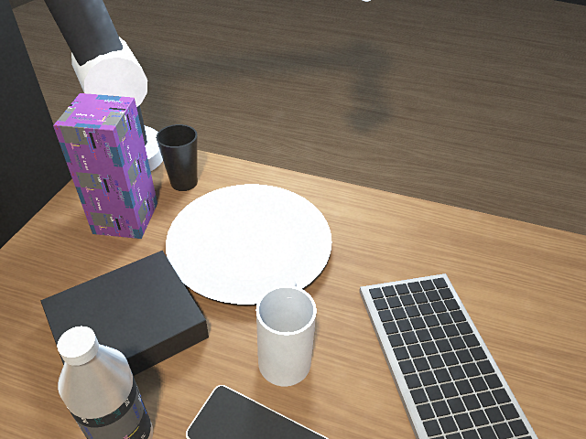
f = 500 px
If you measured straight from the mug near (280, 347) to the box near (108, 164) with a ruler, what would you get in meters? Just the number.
0.343
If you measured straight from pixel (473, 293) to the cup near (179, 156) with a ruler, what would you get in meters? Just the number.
0.491
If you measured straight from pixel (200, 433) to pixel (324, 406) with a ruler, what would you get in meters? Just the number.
0.145
